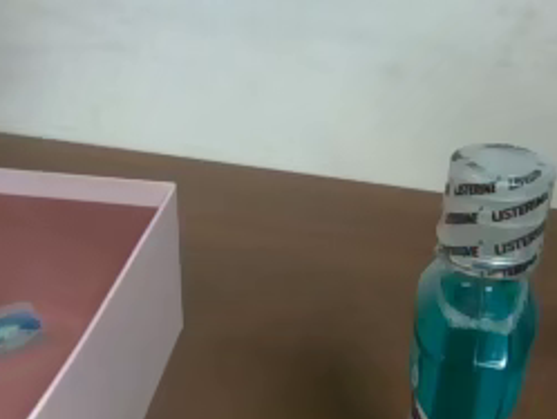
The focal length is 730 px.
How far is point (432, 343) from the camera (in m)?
0.219
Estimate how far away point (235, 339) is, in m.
0.426
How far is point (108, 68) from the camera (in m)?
0.640
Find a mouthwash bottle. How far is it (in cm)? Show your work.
Pixel: (475, 308)
Edge pixels: (410, 374), (519, 391)
Size in pixels = √((519 - 410)² + (391 - 374)²) = 110 px
True size ≈ 3.3 cm
Distance from the camera = focal length · true size / size in pixels = 730 · 3.3 / 110 = 21.9 cm
